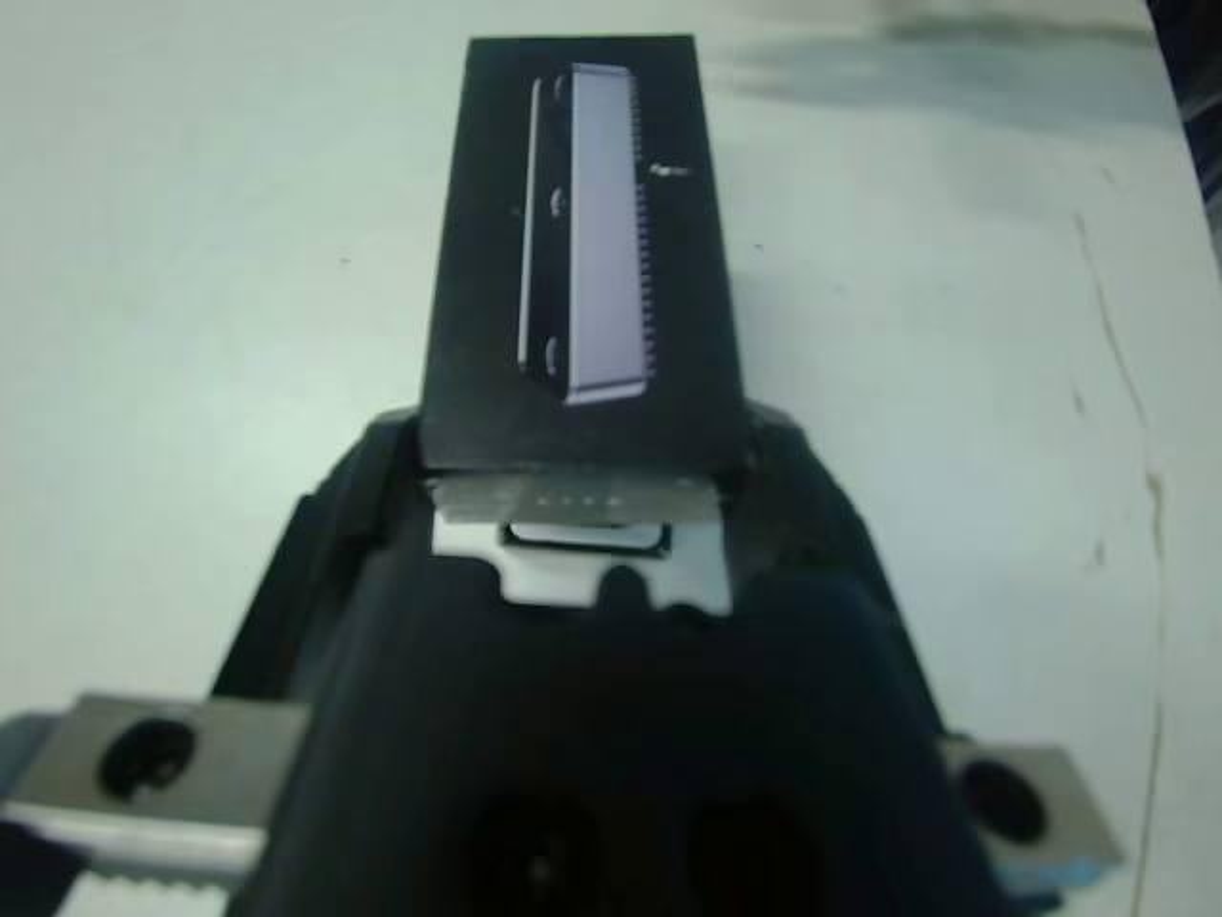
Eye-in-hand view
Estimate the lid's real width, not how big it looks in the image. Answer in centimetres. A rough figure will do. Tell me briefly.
roughly 5 cm
